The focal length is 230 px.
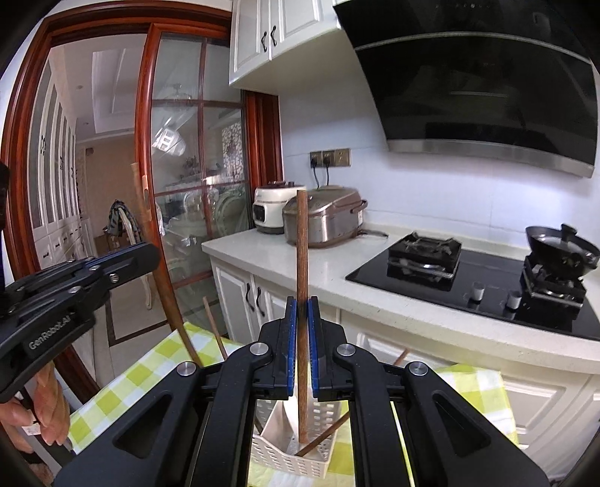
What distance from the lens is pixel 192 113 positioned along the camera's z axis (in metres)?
1.019

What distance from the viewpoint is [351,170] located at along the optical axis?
1.079m

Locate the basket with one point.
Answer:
[285,463]

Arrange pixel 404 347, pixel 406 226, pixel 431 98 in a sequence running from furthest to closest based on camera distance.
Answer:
pixel 406 226
pixel 431 98
pixel 404 347

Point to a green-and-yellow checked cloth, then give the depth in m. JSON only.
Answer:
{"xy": [124, 378], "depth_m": 0.348}

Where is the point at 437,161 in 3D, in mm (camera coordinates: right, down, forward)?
(556, -352, 781)

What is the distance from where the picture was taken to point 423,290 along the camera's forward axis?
1.660 ft

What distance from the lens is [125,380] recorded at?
346 mm

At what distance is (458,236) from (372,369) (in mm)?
952

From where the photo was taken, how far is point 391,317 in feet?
1.477

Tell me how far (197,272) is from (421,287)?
1.161m

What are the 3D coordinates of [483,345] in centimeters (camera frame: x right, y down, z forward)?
(34.8, 18.8, 31.0)

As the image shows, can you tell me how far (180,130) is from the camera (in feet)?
3.278

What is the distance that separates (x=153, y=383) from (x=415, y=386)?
52.7 centimetres

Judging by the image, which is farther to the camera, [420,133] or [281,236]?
[281,236]

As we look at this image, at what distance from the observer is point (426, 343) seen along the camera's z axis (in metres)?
0.420

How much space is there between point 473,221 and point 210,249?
1.143 meters

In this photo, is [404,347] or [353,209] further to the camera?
[353,209]

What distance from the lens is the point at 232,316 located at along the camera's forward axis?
43.21 inches
